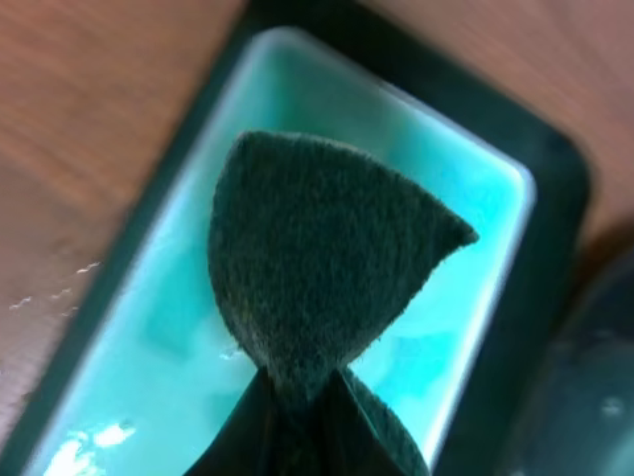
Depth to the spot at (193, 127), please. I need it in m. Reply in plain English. The range from the camera to the spot at (193, 127) is 0.196 metres.
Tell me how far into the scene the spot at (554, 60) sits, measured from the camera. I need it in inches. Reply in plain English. Along the camera's viewing axis, the spot at (554, 60) is 10.3 inches out.
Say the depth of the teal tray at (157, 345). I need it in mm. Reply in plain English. In camera coordinates, the teal tray at (157, 345) has a depth of 187 millimetres.
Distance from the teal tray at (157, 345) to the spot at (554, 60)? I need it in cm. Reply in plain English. Taking depth into account, the spot at (554, 60) and the teal tray at (157, 345) are 27.3 centimetres apart.
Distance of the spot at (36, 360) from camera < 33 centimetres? Yes.
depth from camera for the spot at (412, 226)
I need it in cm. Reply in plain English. Relative to the camera, the spot at (412, 226) sits at a depth of 8.9 centimetres.
